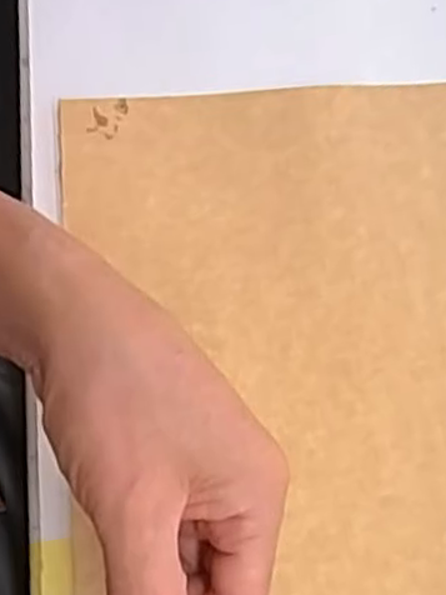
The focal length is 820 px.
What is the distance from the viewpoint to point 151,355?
245mm

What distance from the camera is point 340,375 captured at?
0.349m

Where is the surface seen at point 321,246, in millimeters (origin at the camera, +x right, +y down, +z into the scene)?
(44, -23, 361)

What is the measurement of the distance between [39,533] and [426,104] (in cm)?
25.4

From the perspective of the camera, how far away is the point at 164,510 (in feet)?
0.772

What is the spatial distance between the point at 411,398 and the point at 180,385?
0.138 metres

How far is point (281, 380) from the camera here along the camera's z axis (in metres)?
0.350

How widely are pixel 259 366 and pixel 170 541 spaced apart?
0.415 feet

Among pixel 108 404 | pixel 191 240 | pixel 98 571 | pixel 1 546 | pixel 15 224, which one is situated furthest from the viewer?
pixel 1 546

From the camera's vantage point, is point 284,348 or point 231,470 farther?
point 284,348

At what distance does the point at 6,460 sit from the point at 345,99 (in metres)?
0.279

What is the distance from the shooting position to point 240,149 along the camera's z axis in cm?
37.2

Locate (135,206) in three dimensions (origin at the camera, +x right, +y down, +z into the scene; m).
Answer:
(-0.038, -0.040, 0.370)

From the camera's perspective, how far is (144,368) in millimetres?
242

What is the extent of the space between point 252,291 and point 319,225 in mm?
42

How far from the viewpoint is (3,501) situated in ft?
1.546

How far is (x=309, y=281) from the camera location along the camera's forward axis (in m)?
0.358

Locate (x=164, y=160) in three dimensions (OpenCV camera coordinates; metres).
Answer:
(-0.026, -0.062, 0.373)

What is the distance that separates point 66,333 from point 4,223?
0.048 metres

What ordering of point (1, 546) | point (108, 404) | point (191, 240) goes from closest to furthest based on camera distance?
point (108, 404), point (191, 240), point (1, 546)

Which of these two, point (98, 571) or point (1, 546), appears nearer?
point (98, 571)

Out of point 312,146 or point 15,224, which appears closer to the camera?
point 15,224

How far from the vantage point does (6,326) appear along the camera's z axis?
0.877ft
